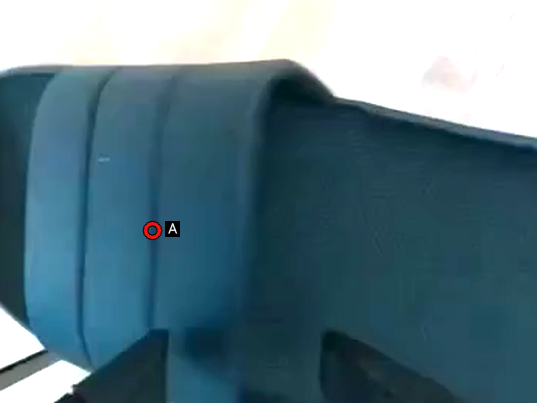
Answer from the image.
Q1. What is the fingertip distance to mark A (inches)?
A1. 1.3 in.

